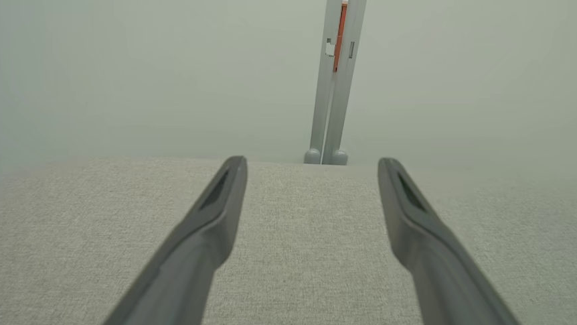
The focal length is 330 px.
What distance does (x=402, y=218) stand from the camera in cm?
8.2

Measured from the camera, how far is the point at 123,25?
645 millimetres

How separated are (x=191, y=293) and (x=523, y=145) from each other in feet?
3.380

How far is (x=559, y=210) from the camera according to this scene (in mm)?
411

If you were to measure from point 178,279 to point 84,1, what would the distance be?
29.23 inches

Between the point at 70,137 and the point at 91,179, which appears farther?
the point at 70,137

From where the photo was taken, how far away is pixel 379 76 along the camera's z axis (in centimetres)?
73.7

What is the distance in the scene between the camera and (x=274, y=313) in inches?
9.81

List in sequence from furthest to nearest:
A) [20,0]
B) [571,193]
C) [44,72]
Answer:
[44,72] > [20,0] > [571,193]

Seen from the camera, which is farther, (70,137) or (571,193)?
(70,137)

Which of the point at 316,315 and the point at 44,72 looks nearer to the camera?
the point at 316,315

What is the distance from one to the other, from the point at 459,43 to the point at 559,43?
0.861 ft

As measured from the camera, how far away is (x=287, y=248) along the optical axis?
0.308 m

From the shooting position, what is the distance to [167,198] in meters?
0.368

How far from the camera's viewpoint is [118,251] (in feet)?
0.964

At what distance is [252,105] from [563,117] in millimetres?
823

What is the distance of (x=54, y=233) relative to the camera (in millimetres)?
309

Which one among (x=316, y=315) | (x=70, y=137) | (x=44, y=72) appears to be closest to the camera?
(x=316, y=315)

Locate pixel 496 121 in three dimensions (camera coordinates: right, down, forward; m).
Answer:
(0.538, -0.106, 0.815)

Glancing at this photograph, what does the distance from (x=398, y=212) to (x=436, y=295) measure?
23 millimetres

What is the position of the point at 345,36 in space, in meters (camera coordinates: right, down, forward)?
(0.124, -0.272, 0.690)

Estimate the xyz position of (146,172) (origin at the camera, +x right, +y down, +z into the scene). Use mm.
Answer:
(-177, 12, 418)

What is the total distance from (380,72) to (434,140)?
241 millimetres
